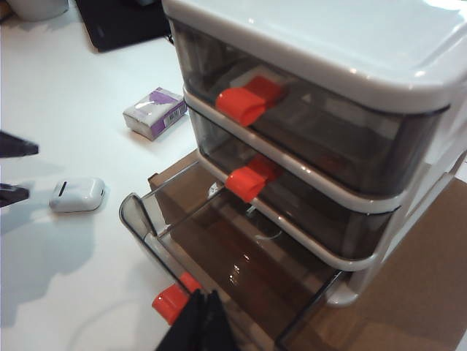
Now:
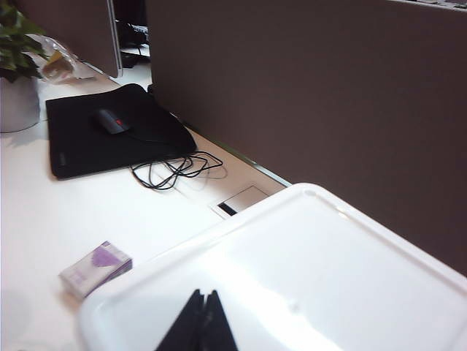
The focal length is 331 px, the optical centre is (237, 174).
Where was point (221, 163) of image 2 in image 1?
hidden
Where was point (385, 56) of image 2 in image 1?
out of view
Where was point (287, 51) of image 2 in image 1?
out of view
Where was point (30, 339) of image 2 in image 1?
[109, 166]
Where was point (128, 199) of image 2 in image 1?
[170, 61]
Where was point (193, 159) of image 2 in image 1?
hidden
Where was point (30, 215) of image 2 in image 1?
[83, 81]
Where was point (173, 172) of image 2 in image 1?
hidden
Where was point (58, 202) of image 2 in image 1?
[105, 69]
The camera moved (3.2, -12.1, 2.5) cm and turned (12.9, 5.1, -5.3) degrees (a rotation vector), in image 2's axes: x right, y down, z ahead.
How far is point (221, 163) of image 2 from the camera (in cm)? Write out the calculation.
Same point in image 1: hidden, so can't triangulate
Depth ≈ 68.5 cm
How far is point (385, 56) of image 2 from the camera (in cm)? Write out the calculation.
Same point in image 1: out of view, so can't triangulate
Depth ≈ 40.3 cm
